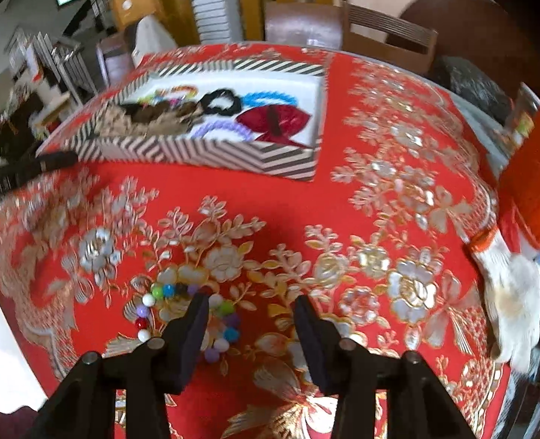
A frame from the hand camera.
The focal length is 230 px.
(1) State how much farther from the camera the point at (77, 210) is than the point at (273, 320). Use cm. Return JSON.
Solution: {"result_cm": 5.8}
(2) Compute the depth of the point at (143, 245) in camera coordinates. Use cm. Return JSON.
Solution: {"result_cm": 17.0}
(3) how far is it the point at (143, 245) to the point at (221, 104)
Use cm. Return JSON.
Solution: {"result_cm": 21.7}
